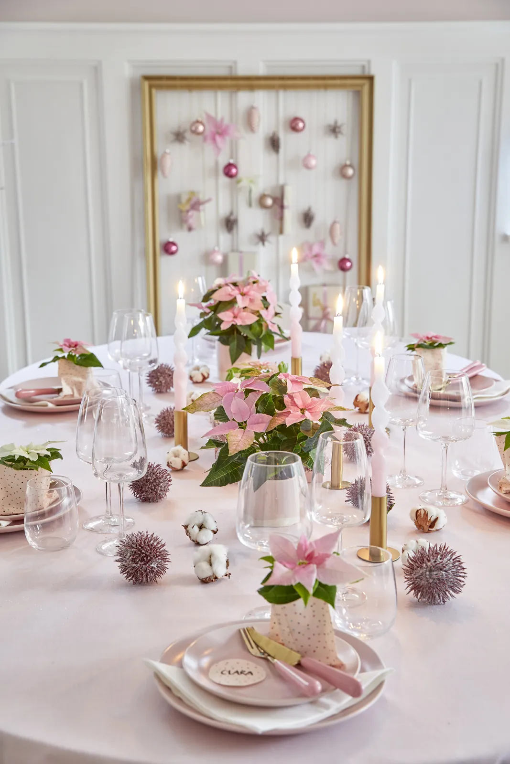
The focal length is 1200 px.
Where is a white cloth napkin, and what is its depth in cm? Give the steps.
Location: (260, 714)
Endpoints: (147, 665), (359, 702)
Apparent span = √((359 - 147)² + (702 - 665)²) = 215 px
Physical span ≈ 23.7 cm
Distance = focal length × physical span / apparent span = 1200 × 23.7 / 215 = 132.3 cm
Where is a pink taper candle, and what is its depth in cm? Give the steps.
Location: (379, 422)
Endpoints: (379, 332), (379, 495)
Apparent span = 495 - 332 = 163 px
Physical span ≈ 22.8 cm
Distance = focal length × physical span / apparent span = 1200 × 22.8 / 163 = 167.9 cm
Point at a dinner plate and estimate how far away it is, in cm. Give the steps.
Location: (335, 719)
Endpoints: (156, 682), (383, 689)
Apparent span = √((383 - 156)² + (689 - 682)²) = 227 px
Physical span ≈ 25.9 cm
Distance = focal length × physical span / apparent span = 1200 × 25.9 / 227 = 136.9 cm
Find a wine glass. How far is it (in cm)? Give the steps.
Location: (118, 454)
Endpoints: (113, 556), (121, 397)
Apparent span = √((121 - 113)² + (556 - 397)²) = 159 px
Physical span ≈ 23.3 cm
Distance = focal length × physical span / apparent span = 1200 × 23.3 / 159 = 175.8 cm
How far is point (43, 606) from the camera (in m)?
1.60
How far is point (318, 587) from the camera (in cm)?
137.0
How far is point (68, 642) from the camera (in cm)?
151.0
